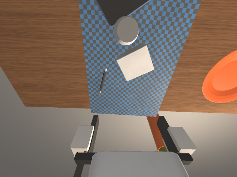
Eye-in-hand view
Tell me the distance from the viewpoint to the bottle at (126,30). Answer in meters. around 0.13 meters
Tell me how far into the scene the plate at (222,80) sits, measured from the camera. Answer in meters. around 0.30 meters
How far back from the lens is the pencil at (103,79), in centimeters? around 30 centimeters
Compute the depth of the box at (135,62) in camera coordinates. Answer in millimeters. around 224 millimeters
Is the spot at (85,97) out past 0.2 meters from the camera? yes
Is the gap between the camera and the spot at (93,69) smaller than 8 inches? no
